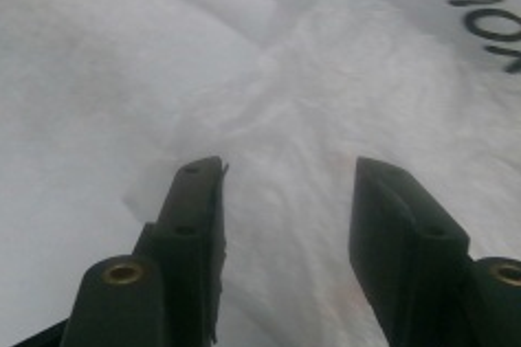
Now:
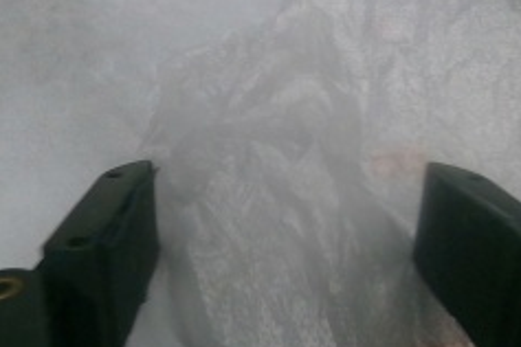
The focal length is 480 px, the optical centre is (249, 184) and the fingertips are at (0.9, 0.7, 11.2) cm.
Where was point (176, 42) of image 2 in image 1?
[186, 85]
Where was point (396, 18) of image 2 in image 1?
[347, 56]
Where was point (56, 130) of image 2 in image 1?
[100, 147]
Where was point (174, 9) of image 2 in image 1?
[184, 61]
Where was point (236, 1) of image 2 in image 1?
[229, 52]
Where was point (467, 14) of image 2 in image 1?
[397, 52]
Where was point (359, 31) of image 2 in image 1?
[320, 66]
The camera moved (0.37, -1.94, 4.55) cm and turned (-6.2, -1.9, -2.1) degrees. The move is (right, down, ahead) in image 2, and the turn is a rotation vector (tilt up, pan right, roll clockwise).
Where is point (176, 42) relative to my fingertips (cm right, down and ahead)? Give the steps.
In image 1: (186, 85)
Lens distortion: small
Without the rotation = (186, 85) rotated by (6.2, 1.9, 2.1) degrees = (205, 28)
Shift in x = 205 − 176 = 29 px
Pixels from centre = 205 − 249 = -44 px
Depth = (focal length × move right − pixels from centre × move ahead) / shift = (480 × 0.37 − (-44) × 4.55) / 29 = (177.6 − (-200.2)) / 29 = 377.8 / 29 = 13.0 cm
Right of the camera = (x − centre x) × depth / focal length = (176 − 249) × 13.0 / 480 = -2.0 cm
Down from the camera = (y − centre y) × depth / focal length = (42 − 184) × 13.0 / 480 = -3.8 cm
From the fingertips = (right, down, depth) − fingertips = (-2.0, -3.8, 13.0) − (0.9, 0.7, 11.2) = (-2.9, -4.5, 1.8) cm
Between the fingers? no
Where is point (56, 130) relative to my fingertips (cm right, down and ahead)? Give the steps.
In image 1: (100, 147)
Lens distortion: small
Without the rotation = (100, 147) rotated by (6.2, 1.9, 2.1) degrees = (118, 90)
Shift in x = 118 − 56 = 62 px
Pixels from centre = 118 − 249 = -131 px
Depth = (focal length × move right − pixels from centre × move ahead) / shift = (480 × 0.37 − (-131) × 4.55) / 62 = (177.6 − (-596.05)) / 62 = 773.65 / 62 = 12.5 cm
Right of the camera = (x − centre x) × depth / focal length = (56 − 249) × 12.5 / 480 = -5.0 cm
Down from the camera = (y − centre y) × depth / focal length = (130 − 184) × 12.5 / 480 = -1.4 cm
From the fingertips = (right, down, depth) − fingertips = (-5.0, -1.4, 12.5) − (0.9, 0.7, 11.2) = (-5.9, -2.1, 1.3) cm
Between the fingers? no
